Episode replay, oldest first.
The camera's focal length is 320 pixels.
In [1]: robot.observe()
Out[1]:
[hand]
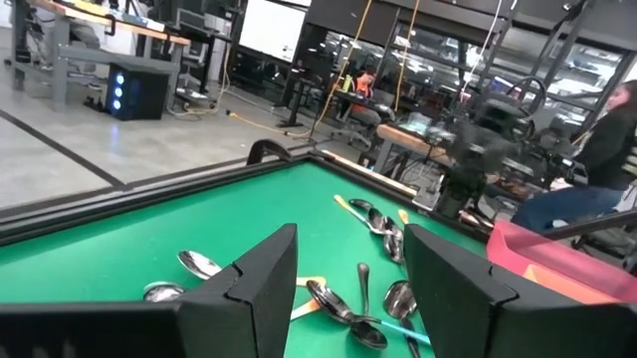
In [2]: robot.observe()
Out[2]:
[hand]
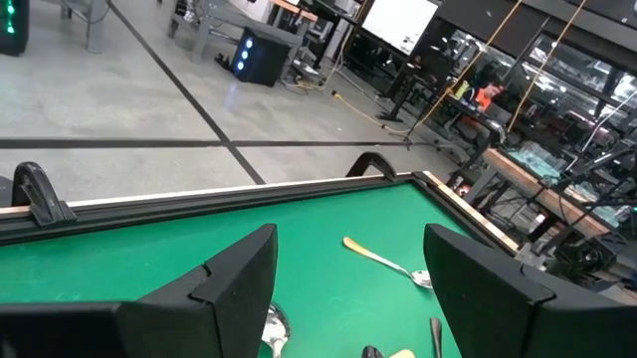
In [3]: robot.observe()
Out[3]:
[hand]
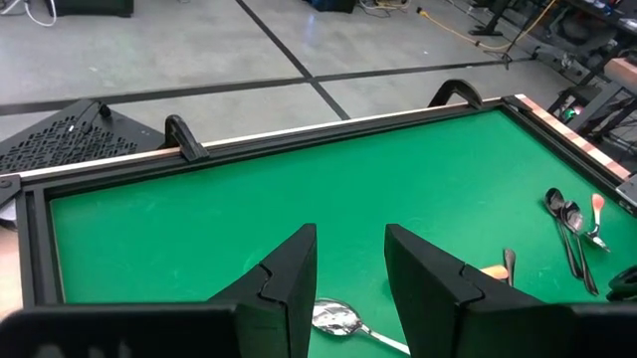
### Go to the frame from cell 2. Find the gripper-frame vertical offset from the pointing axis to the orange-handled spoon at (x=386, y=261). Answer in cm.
down 22.0

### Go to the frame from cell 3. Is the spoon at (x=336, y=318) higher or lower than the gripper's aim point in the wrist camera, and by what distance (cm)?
down 17.0

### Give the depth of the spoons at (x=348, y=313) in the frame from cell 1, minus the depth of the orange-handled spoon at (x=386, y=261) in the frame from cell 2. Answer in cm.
-14.7

